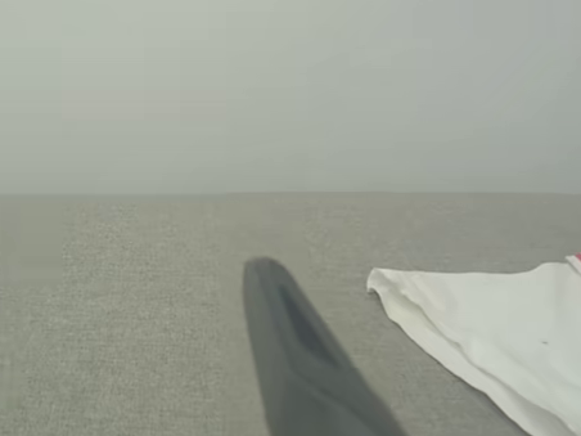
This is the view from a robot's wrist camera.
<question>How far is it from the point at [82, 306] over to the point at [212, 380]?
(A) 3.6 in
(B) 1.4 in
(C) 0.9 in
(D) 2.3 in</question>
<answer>A</answer>
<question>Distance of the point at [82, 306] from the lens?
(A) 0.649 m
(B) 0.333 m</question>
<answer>B</answer>
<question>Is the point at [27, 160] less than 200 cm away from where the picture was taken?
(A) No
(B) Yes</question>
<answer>B</answer>
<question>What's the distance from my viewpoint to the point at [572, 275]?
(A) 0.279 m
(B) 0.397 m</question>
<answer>B</answer>
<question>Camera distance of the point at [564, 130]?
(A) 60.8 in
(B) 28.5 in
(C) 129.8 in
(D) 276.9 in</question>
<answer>B</answer>
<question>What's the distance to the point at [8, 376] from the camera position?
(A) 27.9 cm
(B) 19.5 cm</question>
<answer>A</answer>
